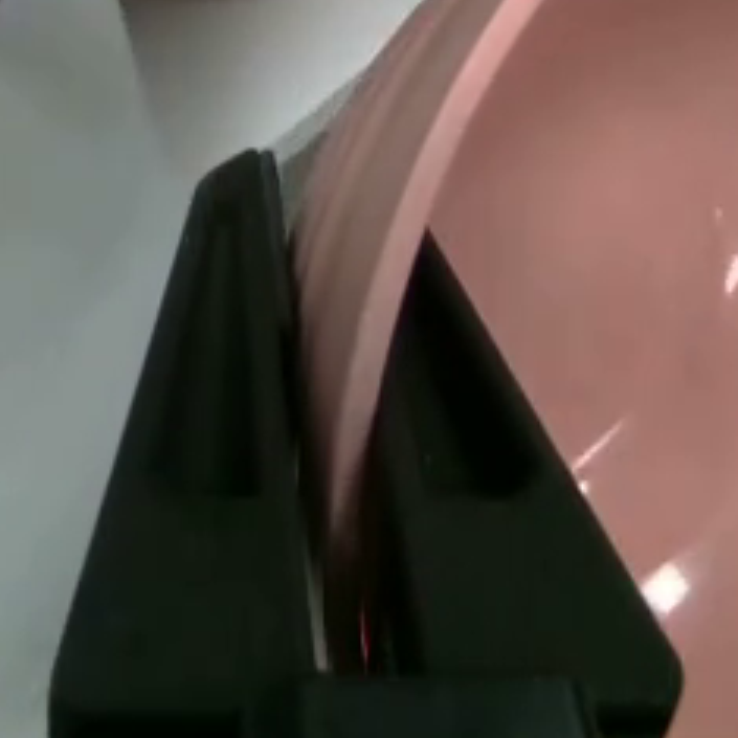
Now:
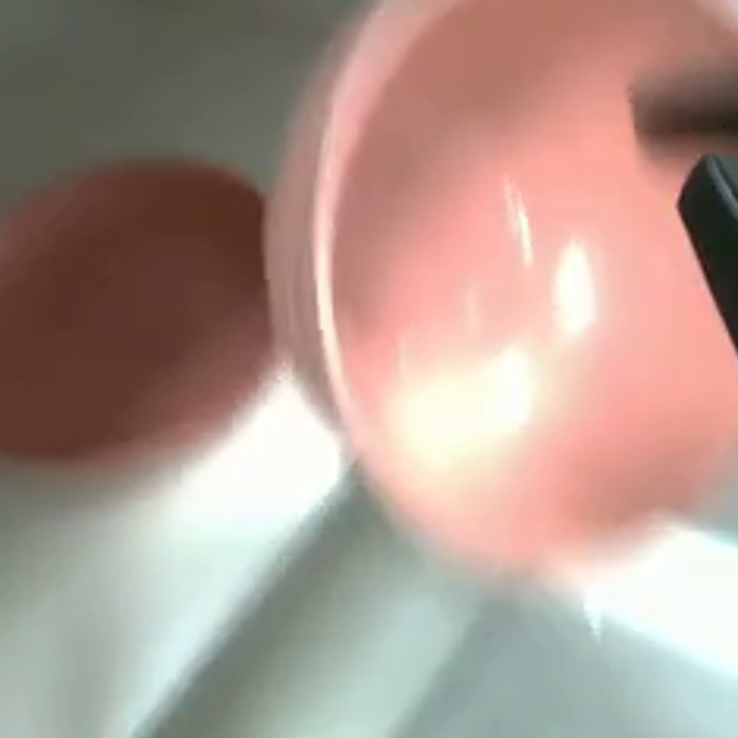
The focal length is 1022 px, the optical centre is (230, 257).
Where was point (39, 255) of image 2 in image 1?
out of view
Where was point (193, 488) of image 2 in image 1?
out of view
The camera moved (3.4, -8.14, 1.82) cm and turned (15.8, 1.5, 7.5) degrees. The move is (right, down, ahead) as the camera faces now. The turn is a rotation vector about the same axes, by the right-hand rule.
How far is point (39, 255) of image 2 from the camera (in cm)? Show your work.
Match in image 1: out of view, so can't triangulate
Depth by eye ≈ 45.4 cm
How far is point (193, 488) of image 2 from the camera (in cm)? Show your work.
Match in image 1: out of view, so can't triangulate
Depth by eye ≈ 37.5 cm
